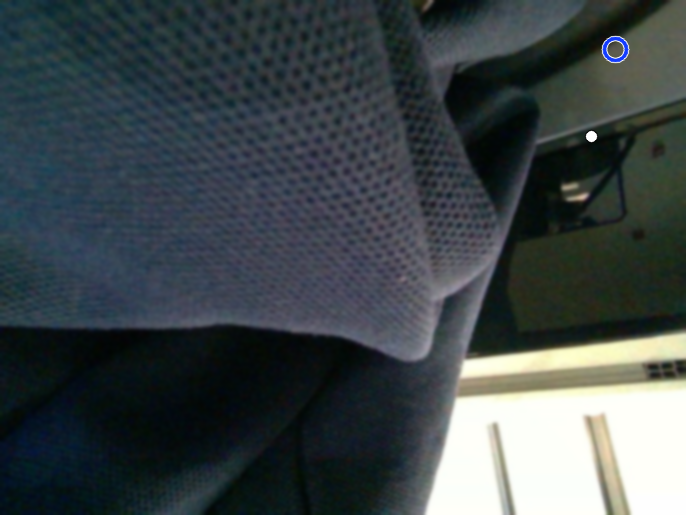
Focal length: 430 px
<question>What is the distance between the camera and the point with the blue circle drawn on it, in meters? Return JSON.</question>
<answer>{"answer_m": 0.183}</answer>
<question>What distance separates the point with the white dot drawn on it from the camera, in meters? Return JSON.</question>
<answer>{"answer_m": 0.187}</answer>
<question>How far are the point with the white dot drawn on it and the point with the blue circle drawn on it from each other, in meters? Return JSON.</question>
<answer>{"answer_m": 0.038}</answer>
